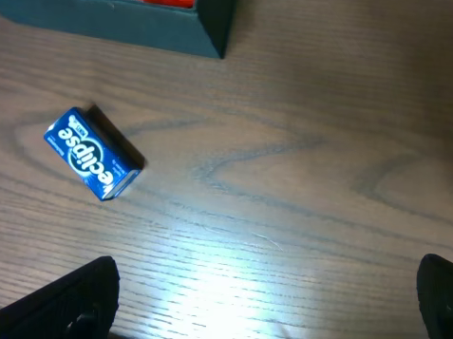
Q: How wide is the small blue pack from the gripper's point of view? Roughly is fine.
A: approximately 4 centimetres
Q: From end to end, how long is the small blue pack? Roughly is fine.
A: approximately 8 centimetres
